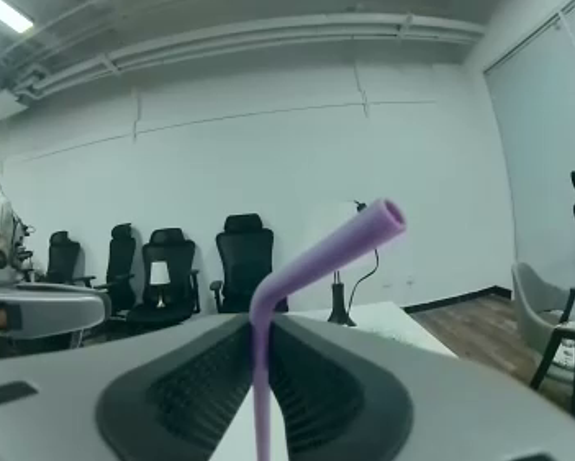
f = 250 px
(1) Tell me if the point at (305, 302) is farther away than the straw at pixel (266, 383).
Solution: Yes
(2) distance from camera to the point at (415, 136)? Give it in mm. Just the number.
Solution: 2281
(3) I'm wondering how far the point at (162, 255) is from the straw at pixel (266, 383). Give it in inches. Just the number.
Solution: 92.4
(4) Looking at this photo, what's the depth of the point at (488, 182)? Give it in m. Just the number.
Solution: 2.252
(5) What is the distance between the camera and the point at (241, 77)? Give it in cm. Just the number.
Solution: 228.3
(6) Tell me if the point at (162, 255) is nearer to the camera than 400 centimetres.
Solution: Yes
